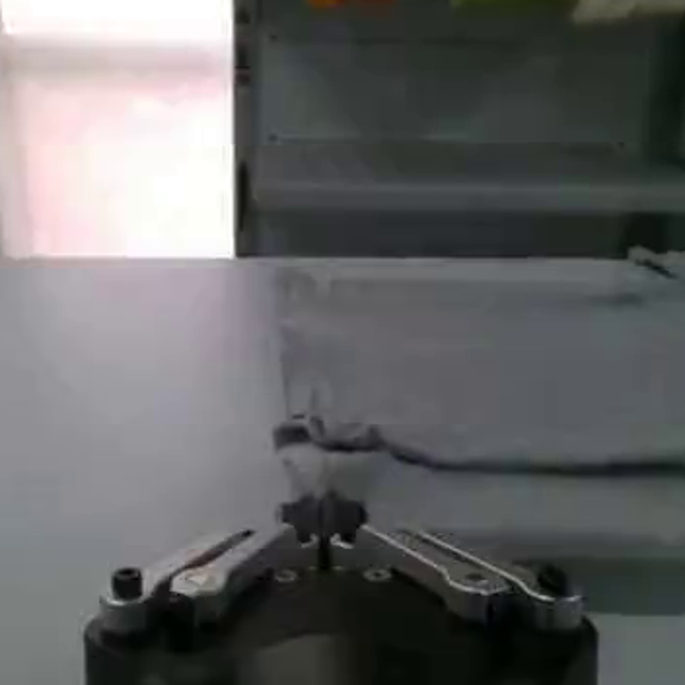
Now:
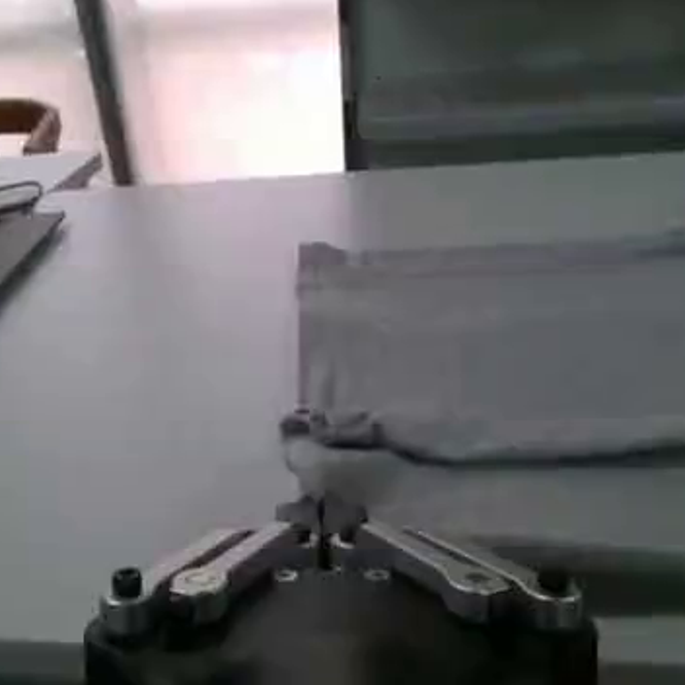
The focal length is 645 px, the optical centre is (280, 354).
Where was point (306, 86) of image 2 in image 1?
[192, 139]
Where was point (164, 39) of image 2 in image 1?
[33, 74]
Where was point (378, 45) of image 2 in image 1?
[273, 104]
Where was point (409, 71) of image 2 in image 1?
[304, 134]
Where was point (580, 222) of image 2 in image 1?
[560, 355]
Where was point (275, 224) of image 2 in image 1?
[159, 335]
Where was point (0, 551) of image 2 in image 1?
out of view
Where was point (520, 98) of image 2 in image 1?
[422, 174]
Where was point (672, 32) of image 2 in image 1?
[559, 121]
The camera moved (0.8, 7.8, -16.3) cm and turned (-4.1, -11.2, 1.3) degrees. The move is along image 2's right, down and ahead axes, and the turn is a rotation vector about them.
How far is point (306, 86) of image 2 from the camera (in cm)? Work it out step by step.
Match in image 1: (192, 139)
Lens distortion: small
Corrected for the turn = (192, 139) rotated by (4.1, 11.2, -1.3) degrees = (313, 89)
Shift in x = 313 - 306 = 7 px, too small to triangulate
Estimated depth ≈ 171.1 cm
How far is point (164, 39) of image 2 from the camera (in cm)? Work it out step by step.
Match in image 1: (33, 74)
Lens distortion: small
Corrected for the turn = (33, 74) rotated by (4.1, 11.2, -1.3) degrees = (157, 39)
Shift in x = 157 - 164 = -7 px, too small to triangulate
Estimated depth ≈ 171.6 cm
